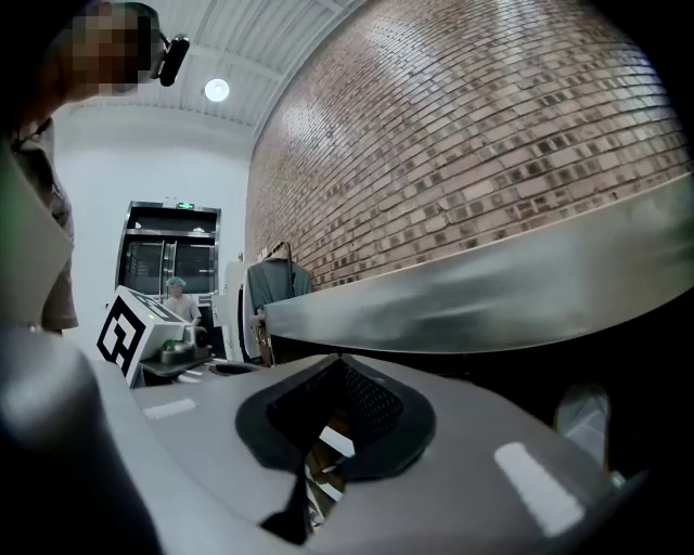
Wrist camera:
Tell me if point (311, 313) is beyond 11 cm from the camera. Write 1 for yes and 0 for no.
1
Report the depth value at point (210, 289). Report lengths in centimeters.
261.0 cm
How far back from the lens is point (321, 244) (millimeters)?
1110 mm
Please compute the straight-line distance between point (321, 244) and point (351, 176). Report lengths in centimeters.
48.2 cm
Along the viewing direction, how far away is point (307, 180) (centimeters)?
126.4 cm
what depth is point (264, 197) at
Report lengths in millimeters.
2159 mm
